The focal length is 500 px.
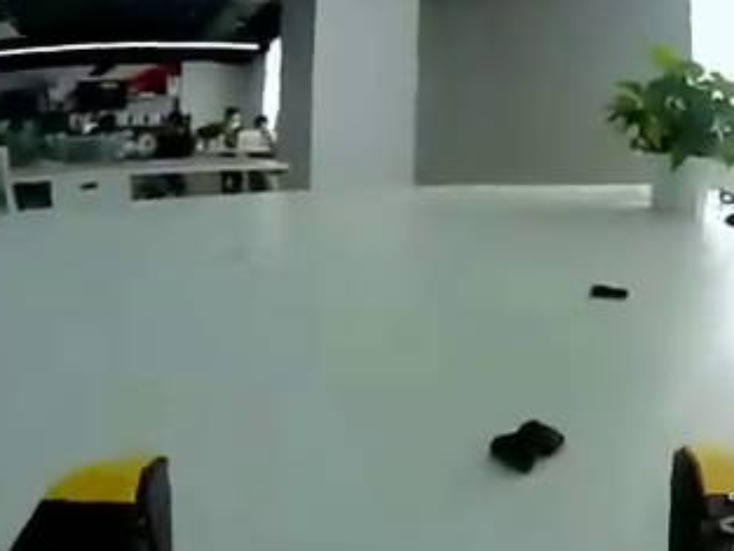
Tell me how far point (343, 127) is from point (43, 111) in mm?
3705

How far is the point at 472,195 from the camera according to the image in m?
1.060

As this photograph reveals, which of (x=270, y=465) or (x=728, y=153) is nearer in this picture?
(x=270, y=465)

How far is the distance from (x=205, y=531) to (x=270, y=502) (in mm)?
28

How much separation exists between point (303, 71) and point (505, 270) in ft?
10.934

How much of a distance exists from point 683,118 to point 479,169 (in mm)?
2942

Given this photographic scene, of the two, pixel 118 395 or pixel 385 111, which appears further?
pixel 385 111

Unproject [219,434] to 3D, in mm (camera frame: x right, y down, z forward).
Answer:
(-67, 73, 210)

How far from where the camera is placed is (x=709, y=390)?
0.228 metres

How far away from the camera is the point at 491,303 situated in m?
0.386

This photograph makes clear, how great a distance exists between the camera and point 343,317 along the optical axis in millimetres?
356

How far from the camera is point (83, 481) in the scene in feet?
0.288

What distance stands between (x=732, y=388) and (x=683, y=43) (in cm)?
267.3

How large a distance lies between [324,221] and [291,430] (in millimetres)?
535

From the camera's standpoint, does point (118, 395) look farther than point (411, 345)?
No

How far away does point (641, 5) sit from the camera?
2.206 meters

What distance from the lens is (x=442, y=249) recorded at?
567mm

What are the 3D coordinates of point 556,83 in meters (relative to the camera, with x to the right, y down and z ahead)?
(1.237, -1.247, 2.903)

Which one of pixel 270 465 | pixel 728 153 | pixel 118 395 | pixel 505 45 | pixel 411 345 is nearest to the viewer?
pixel 270 465

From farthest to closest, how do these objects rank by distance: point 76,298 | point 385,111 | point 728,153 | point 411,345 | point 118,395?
point 385,111 → point 728,153 → point 76,298 → point 411,345 → point 118,395

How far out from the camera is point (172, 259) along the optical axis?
502 millimetres

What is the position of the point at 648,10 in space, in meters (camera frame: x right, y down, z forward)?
(1.578, -1.474, 2.176)

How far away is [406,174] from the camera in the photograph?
386.6cm
